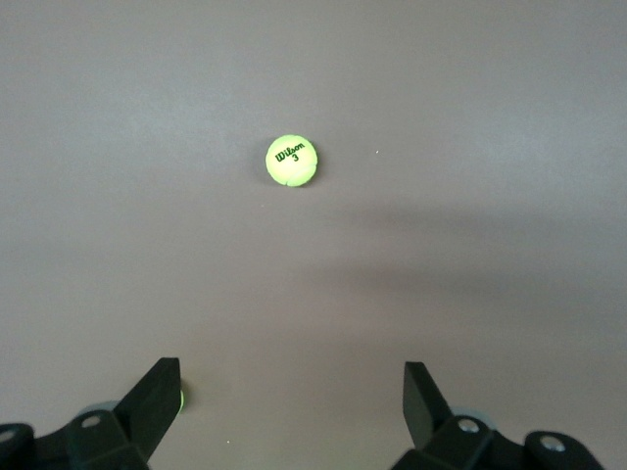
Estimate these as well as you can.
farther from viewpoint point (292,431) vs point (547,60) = Point (292,431).
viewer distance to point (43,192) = 55.1 centimetres.
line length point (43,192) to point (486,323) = 69.9 centimetres.
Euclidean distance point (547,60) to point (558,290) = 34.1 centimetres.
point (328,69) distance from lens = 52.6 centimetres.
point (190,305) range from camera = 58.5 centimetres.
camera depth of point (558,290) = 58.9 centimetres.
